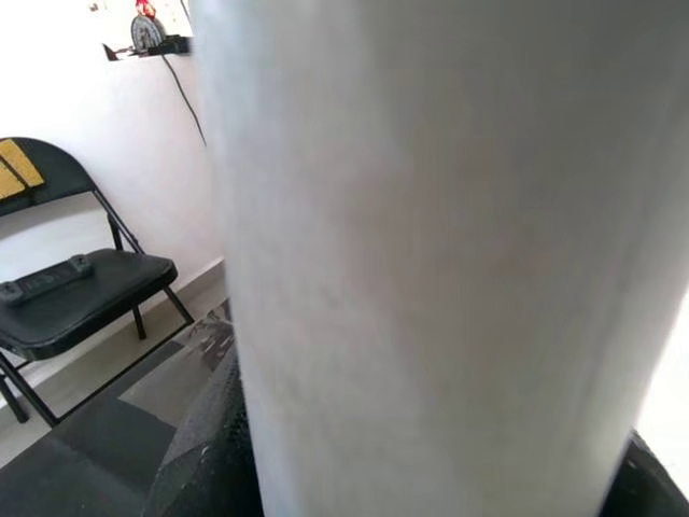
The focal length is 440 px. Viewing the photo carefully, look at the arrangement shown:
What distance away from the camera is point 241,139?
49mm

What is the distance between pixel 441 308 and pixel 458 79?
2.4 cm

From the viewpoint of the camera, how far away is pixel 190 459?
61 mm

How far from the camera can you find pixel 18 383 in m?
1.030

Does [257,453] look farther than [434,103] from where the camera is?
Yes

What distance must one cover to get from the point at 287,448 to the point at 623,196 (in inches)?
2.07

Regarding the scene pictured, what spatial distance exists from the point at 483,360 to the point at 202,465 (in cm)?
4.1

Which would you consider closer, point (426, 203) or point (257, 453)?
point (426, 203)

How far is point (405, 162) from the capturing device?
0.145 ft

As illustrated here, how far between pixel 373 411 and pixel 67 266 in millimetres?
1282

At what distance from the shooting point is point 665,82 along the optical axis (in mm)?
42

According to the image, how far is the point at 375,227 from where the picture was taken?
0.047 meters

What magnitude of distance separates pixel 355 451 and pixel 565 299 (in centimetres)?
3.3

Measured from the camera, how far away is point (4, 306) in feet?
3.364

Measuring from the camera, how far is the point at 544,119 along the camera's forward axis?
0.042 meters

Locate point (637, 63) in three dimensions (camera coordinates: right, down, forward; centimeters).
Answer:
(2.8, -1.8, 4.1)

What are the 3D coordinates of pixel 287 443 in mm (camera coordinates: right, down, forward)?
(-8, 26, 61)

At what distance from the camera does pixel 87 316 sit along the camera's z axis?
3.144ft

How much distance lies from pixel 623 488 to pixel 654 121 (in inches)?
1.94

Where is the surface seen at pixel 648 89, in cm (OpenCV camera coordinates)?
(3.0, -1.6, 4.2)
